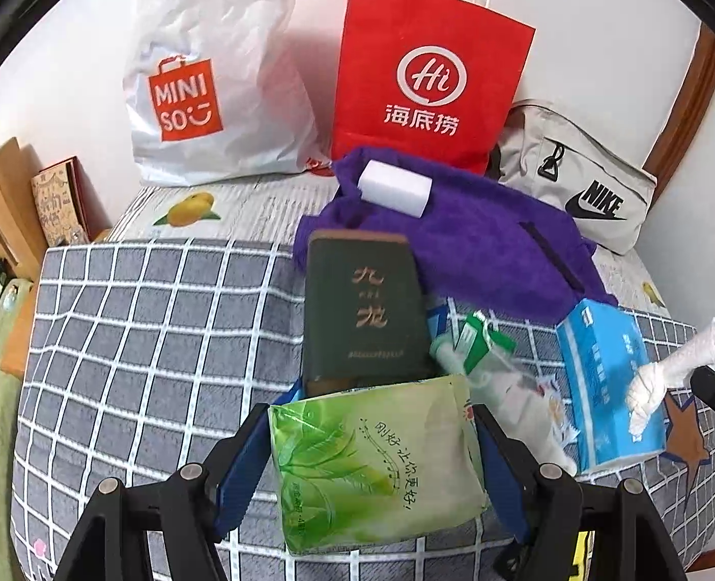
The red paper bag at [427, 76] appears at a camera distance of 12.4 inches.
As far as I can tell, the green soft tissue pack at [376, 462] is 3.4 inches from the camera.
Looking through the camera, the white Miniso bag at [208, 86] is about 9.5 inches away.
As far as I can tell, the dark green book at [361, 310] is 7.5 inches from the camera.
The image puts the beige Nike bag at [579, 187] at a depth of 14.6 inches.
Of the blue tissue pack at [610, 381] and pixel [609, 209], the camera is farther from pixel [609, 209].
The distance between the lens and the checked blanket at [147, 340] is 8.6 inches.
Taking pixel [236, 488] as the reference, pixel [236, 361] is farther away by 5.8 inches.
